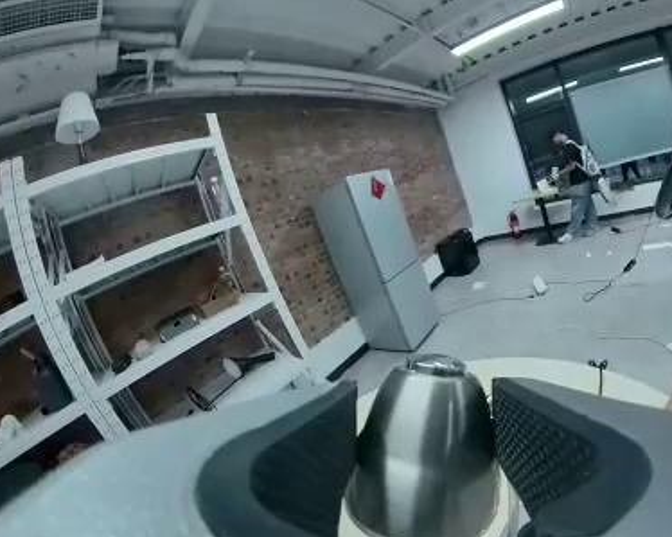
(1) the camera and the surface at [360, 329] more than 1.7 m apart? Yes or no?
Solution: Yes
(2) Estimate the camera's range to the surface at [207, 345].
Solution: Roughly 1.74 m
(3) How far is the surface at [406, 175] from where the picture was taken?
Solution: Roughly 3.12 m
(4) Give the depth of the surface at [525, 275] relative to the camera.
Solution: Roughly 2.36 m
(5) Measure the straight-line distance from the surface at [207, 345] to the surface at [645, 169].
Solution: Roughly 5.28 m
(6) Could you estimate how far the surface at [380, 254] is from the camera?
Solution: Roughly 1.94 m
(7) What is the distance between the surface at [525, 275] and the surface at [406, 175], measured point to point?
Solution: Roughly 1.84 m
